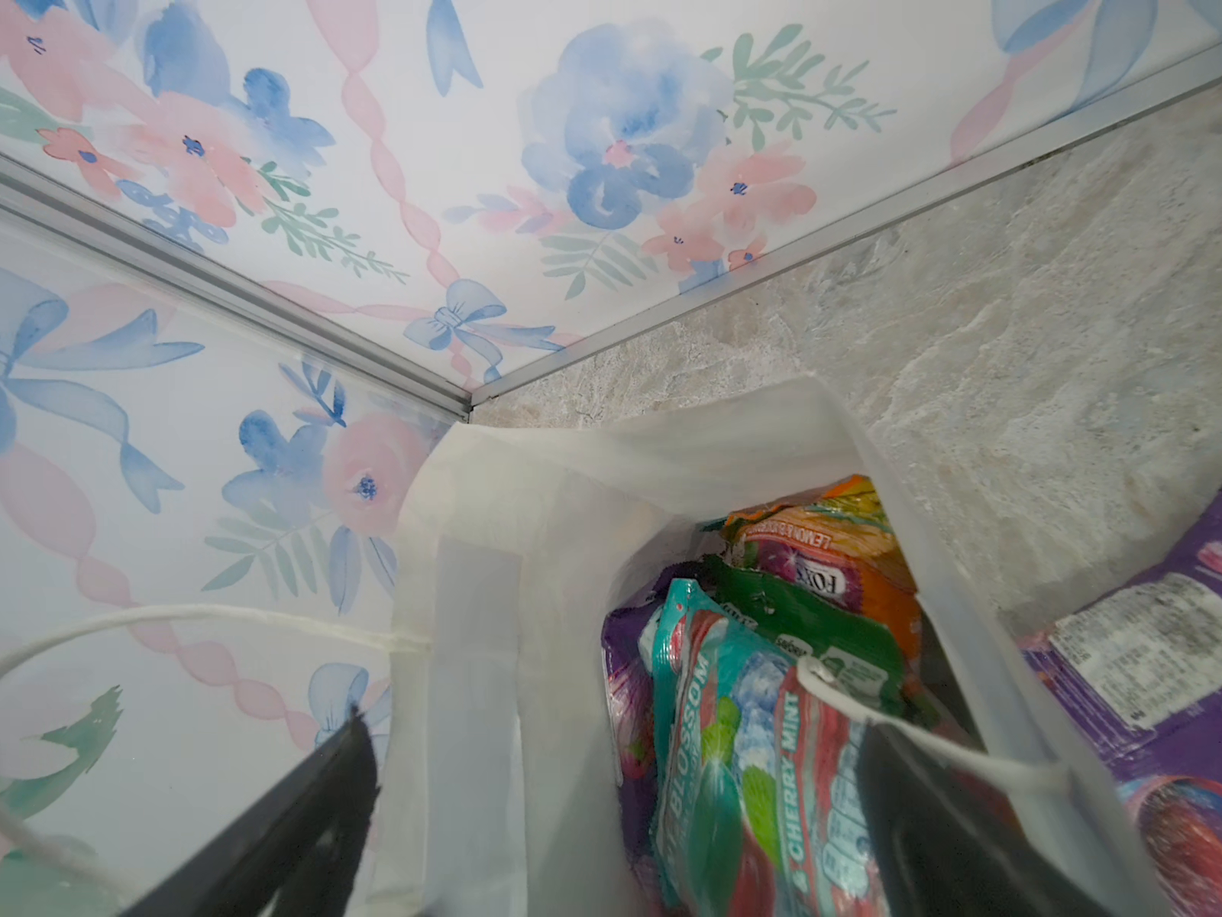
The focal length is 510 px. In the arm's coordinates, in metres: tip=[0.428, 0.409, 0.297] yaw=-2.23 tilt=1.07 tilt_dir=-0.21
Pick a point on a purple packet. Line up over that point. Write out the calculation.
Purple packet: pixel (1220, 673)
Going straight down, the gripper lands at: (779, 740)
Offset right in the picture ≈ 0.121 m
Offset up in the picture ≈ 0.020 m
Picture right, in the arm's axes = (cos(yaw), sin(yaw)) = (cos(-2.23), sin(-2.23)) = (-0.612, -0.790)
Picture up, in the arm's axes = (-sin(yaw), cos(yaw)) = (0.790, -0.612)
Move = offset right × picture right + offset up × picture up = 0.121 × (-0.612, -0.790) + 0.020 × (0.790, -0.612) = (-0.058, -0.108) m
Goal = tip + move = (0.428, 0.409) + (-0.058, -0.108) = (0.370, 0.301) m
Length of the move = √((-0.058)² + (-0.108)²) = 0.123 m
Lined up already (within 0.02 m)? 0.123 ≥ 0.02, so no
